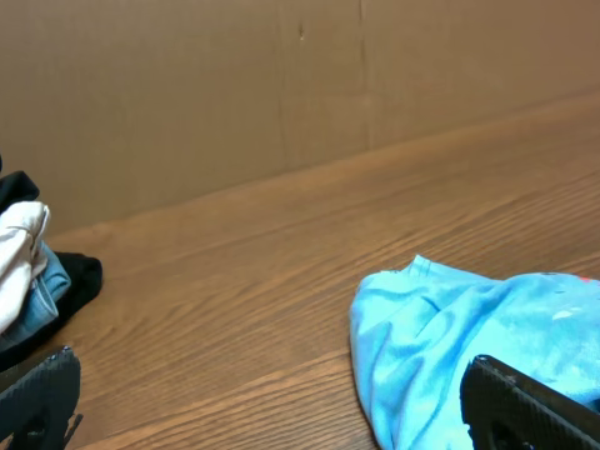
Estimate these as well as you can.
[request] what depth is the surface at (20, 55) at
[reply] 18.2 inches
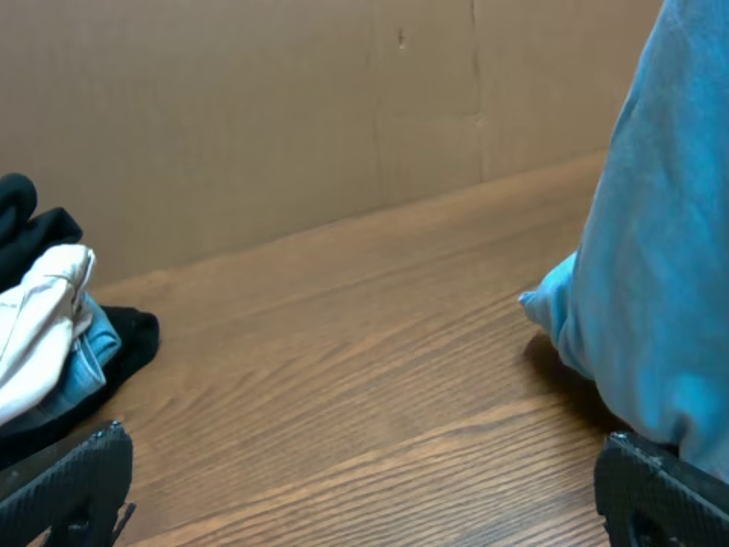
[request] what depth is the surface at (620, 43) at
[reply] 26.3 inches
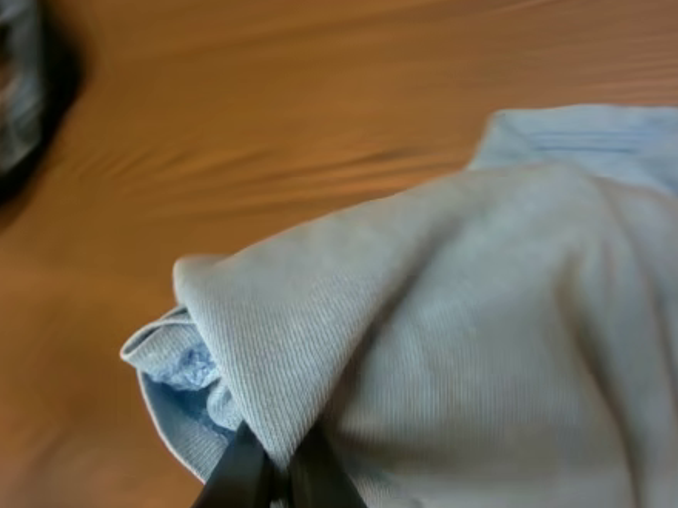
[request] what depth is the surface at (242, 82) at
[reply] 15.2 inches
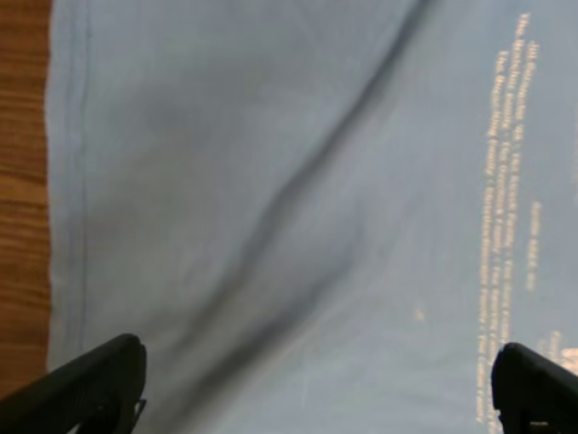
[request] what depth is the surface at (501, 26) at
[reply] 8.6 inches
